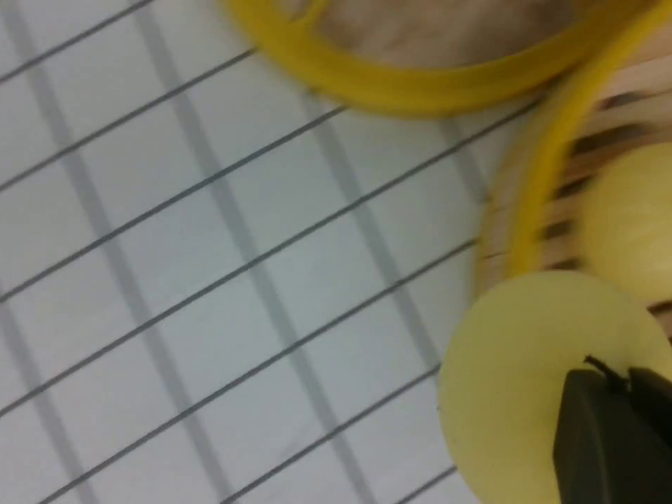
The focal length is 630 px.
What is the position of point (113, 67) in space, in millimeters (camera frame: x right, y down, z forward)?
(-92, -76, 268)

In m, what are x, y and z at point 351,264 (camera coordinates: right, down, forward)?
(0.007, 0.005, 0.264)

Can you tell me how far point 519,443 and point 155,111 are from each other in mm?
211

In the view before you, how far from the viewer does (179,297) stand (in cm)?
26.4

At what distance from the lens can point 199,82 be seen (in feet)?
0.876

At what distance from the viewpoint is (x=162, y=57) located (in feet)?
0.878

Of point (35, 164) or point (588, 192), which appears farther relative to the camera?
point (35, 164)

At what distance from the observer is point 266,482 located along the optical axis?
0.260 m

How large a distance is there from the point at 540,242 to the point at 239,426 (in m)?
0.141

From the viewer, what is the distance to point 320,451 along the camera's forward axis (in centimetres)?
26.1

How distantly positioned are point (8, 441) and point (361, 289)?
155mm

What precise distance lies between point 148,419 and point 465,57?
19.3cm

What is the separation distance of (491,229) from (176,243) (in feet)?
0.421

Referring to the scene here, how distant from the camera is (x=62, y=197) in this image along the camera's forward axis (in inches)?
10.47

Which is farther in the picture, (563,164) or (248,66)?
(248,66)

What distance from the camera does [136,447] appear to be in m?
0.262

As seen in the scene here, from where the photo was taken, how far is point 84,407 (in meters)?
0.262

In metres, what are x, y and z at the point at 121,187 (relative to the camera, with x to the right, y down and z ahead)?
(-0.088, -0.027, 0.266)

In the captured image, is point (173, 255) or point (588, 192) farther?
point (173, 255)

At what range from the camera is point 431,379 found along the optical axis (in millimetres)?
263

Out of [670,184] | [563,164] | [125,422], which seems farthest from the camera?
[125,422]

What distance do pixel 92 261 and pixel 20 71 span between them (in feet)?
0.275

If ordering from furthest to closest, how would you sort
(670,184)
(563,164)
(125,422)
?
1. (125,422)
2. (563,164)
3. (670,184)
